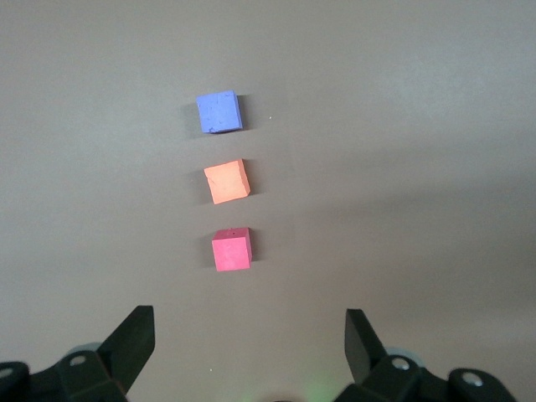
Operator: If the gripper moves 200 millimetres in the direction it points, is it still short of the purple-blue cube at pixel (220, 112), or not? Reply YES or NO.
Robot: YES
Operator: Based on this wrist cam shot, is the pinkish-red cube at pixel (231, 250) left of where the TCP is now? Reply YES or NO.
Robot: YES
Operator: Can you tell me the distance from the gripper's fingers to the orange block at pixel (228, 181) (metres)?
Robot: Close to 0.395 metres.
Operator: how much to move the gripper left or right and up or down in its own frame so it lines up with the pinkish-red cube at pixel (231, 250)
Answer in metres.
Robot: The gripper should go 0.059 metres left and 0.054 metres down.
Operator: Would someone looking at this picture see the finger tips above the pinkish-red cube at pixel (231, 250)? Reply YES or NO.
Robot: NO.
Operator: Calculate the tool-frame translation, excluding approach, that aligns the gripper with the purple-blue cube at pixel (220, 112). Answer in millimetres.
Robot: Go 71 millimetres left and 178 millimetres up.
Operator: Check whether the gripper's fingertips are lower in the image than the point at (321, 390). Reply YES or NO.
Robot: NO.
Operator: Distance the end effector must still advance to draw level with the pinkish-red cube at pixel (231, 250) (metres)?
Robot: Approx. 0.403 metres.
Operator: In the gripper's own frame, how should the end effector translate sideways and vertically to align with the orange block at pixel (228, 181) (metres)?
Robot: The in-plane displacement from the gripper axis to the orange block at pixel (228, 181) amounts to 0.061 metres left and 0.068 metres up.
